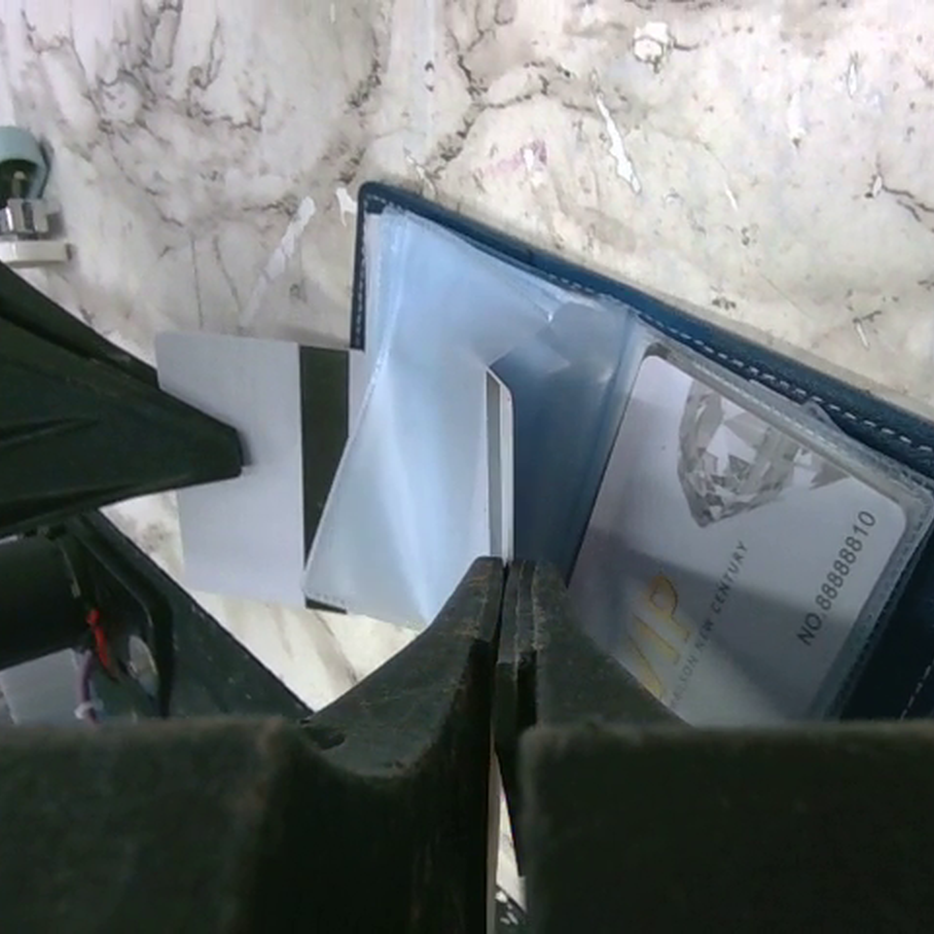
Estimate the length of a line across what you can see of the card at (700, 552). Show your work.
Physical size ≈ 5.3 cm
Endpoints: (598, 496), (858, 638)
Size in pixels = √((858 − 598)² + (638 − 496)²) = 296 px
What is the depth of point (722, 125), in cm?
13.9
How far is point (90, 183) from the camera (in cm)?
33.2
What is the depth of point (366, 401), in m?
0.208
